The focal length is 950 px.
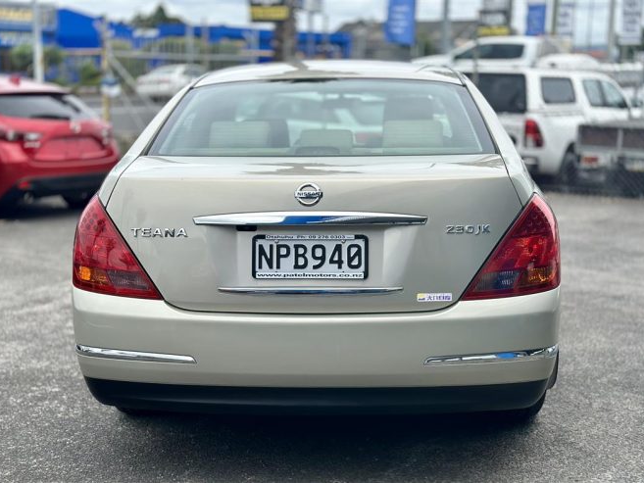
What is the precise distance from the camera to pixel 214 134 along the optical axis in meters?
3.91

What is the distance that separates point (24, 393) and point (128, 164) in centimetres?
150

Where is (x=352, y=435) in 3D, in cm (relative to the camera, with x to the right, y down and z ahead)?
(12, 79, 388)

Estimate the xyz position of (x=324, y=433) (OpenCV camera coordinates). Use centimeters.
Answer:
(1, 79, 389)

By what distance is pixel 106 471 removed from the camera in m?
3.55

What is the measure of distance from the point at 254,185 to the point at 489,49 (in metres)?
19.4

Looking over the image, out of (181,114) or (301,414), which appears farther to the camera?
(181,114)

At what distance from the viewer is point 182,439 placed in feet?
12.7

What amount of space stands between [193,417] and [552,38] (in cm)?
2380

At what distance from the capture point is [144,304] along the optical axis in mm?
3235

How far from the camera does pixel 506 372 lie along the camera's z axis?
322 centimetres

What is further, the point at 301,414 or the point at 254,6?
the point at 254,6

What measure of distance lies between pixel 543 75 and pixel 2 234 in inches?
304

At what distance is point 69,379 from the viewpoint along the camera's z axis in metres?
4.69

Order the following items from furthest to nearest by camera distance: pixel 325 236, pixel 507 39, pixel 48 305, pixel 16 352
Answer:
1. pixel 507 39
2. pixel 48 305
3. pixel 16 352
4. pixel 325 236

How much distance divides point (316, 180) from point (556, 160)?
33.4 feet

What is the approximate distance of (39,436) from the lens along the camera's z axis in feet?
12.8

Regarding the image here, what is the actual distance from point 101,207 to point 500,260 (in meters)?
1.41

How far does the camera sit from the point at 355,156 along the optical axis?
3.59 metres

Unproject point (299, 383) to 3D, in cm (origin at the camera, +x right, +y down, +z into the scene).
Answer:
(-8, 48, 318)

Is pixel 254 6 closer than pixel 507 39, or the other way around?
pixel 254 6

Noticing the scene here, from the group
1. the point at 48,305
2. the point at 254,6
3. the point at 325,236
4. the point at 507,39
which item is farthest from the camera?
the point at 507,39

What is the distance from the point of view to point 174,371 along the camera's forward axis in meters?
3.21
